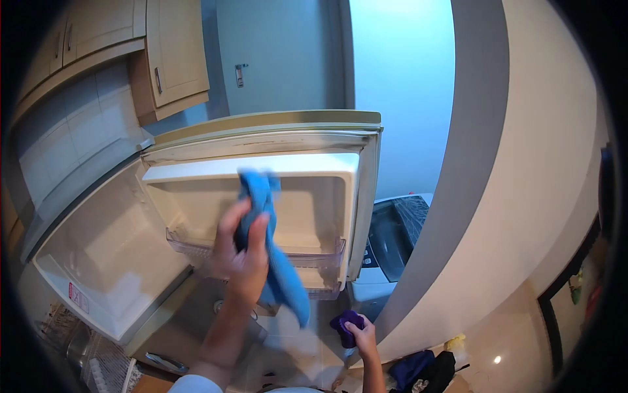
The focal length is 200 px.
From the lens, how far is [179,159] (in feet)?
1.130

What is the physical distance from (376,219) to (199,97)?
38.73 inches

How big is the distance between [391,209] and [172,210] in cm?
87.6

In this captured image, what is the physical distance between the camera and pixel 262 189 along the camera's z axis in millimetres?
205

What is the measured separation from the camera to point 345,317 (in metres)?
0.438

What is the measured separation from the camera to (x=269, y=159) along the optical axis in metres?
0.312

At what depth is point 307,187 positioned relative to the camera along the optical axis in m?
0.375

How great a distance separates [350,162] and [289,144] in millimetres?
102

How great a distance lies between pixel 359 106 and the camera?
817 mm

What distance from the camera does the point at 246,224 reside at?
0.207 metres

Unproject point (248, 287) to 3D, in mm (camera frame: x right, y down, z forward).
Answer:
(-73, 114, 216)

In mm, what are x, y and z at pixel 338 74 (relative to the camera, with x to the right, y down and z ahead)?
(178, -695, 1020)

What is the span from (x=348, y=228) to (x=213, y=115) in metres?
1.156

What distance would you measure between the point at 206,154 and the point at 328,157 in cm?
22.6

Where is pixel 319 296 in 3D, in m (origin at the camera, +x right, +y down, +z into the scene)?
(0.028, 0.269, 0.475)

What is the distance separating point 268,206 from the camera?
216 millimetres

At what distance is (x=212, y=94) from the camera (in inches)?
40.74

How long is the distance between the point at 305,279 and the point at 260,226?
0.373 meters
